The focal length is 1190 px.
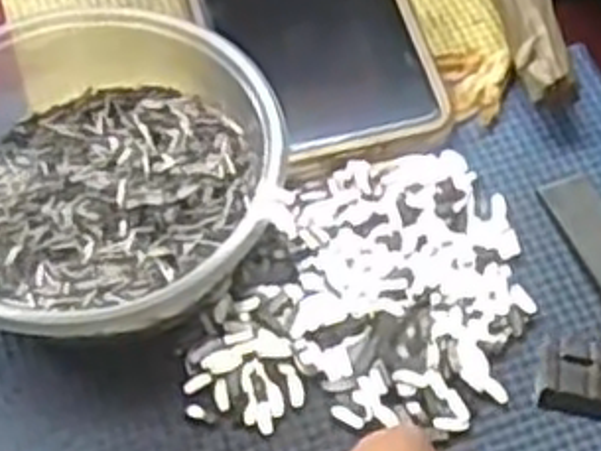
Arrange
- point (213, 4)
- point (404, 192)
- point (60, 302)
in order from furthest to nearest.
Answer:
point (213, 4), point (404, 192), point (60, 302)

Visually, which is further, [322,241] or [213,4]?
[213,4]

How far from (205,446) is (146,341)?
38 mm

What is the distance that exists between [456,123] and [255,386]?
121mm

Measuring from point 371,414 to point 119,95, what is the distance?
13.8cm

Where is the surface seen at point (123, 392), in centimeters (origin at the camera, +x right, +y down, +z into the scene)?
(-5.3, 5.0, 35.9)

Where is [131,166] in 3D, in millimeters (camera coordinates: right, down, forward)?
(-53, -18, 379)

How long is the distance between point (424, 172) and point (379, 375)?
2.96 inches

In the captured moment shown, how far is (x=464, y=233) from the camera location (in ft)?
1.256

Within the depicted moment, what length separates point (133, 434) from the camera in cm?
35.2

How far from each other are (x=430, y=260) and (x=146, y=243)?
0.291ft

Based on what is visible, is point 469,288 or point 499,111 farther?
point 499,111

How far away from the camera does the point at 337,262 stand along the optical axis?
37.6cm

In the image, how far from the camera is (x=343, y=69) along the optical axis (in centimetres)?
42.1

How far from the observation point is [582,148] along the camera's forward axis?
1.330 ft

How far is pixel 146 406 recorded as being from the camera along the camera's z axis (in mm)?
356

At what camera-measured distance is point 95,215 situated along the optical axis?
370 millimetres

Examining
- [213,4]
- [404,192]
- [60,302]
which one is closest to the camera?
[60,302]

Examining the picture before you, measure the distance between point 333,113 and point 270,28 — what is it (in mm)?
45

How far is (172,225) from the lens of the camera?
1.195 feet

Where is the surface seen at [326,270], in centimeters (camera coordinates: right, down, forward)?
(0.8, 1.4, 37.5)

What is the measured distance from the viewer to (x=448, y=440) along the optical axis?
34.5cm
